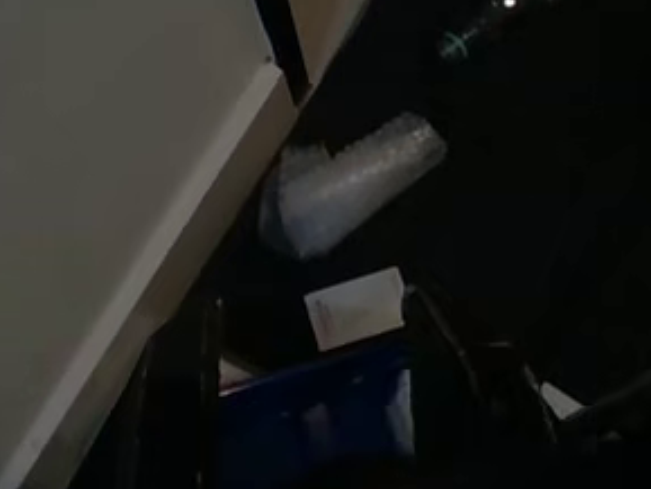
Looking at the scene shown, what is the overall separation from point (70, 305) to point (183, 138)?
13.6 centimetres

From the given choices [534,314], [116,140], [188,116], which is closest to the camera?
[116,140]

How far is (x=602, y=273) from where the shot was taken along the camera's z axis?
0.701m

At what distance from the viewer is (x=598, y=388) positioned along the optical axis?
676 mm

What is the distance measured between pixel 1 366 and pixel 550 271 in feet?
1.313

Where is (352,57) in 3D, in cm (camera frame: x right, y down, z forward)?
(2.1, -16.0, 78.4)

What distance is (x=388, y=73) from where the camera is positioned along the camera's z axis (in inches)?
30.52

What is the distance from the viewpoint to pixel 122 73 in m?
0.509

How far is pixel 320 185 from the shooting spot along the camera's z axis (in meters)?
0.687

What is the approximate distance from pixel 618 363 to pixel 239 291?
0.282 meters

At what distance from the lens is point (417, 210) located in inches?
28.81

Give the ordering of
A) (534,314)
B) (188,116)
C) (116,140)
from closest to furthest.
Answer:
(116,140), (188,116), (534,314)

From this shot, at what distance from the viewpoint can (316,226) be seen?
69.5 cm

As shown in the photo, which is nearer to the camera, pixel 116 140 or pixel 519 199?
pixel 116 140

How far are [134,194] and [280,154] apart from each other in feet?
0.592

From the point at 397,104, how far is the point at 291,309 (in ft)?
0.632

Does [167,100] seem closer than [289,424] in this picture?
Yes

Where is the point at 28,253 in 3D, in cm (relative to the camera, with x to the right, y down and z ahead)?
(-17.1, 0.6, 51.2)

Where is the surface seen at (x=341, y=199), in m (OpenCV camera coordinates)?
(0.010, -0.033, 0.689)

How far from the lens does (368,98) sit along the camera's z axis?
0.769m

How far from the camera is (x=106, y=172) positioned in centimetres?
54.9

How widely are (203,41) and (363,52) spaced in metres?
0.234

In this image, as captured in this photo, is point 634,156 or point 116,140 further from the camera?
point 634,156
